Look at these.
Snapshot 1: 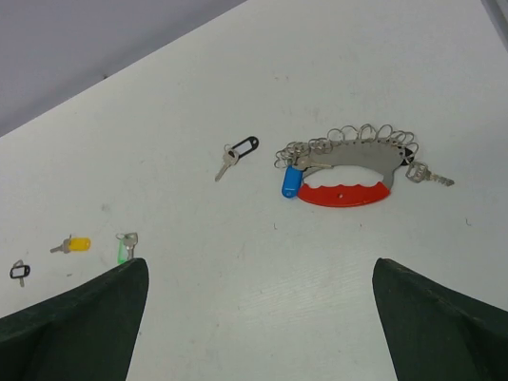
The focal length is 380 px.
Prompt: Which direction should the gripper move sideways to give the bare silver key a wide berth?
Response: left

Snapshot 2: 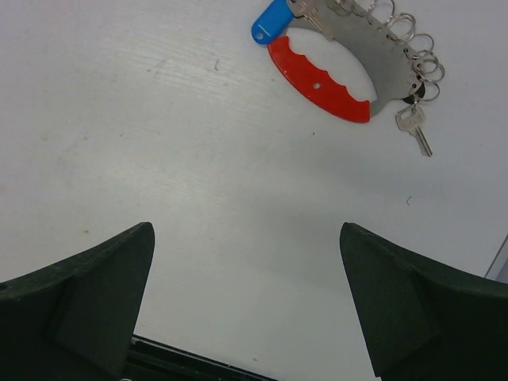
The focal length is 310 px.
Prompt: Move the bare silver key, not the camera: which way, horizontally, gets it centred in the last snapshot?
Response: left

